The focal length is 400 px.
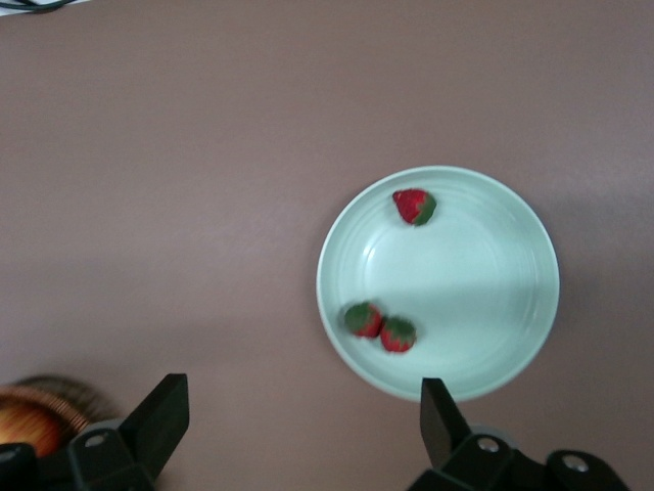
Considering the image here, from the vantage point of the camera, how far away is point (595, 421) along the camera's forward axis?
0.345 meters

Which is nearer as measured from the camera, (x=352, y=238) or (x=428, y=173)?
(x=428, y=173)

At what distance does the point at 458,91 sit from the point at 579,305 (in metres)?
0.215

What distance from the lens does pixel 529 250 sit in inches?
12.98

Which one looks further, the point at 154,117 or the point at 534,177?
the point at 154,117

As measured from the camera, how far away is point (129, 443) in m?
0.112

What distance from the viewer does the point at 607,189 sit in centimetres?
33.5

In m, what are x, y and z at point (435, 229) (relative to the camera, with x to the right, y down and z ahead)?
(0.093, -0.018, 0.350)

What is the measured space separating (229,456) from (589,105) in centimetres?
46.2

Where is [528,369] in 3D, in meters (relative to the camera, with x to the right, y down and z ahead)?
(0.177, 0.107, 0.350)

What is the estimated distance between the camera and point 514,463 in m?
0.099

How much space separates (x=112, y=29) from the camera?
38.6cm

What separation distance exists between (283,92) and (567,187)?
0.874 ft

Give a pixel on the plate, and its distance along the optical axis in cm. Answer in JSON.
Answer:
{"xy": [479, 276], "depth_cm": 34.6}

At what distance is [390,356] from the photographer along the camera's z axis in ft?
1.177

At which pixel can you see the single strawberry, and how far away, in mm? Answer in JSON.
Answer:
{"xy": [414, 206], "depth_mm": 326}

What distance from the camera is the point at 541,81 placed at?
0.338 m

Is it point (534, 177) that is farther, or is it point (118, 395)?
point (118, 395)

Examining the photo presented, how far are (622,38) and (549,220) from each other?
161 mm
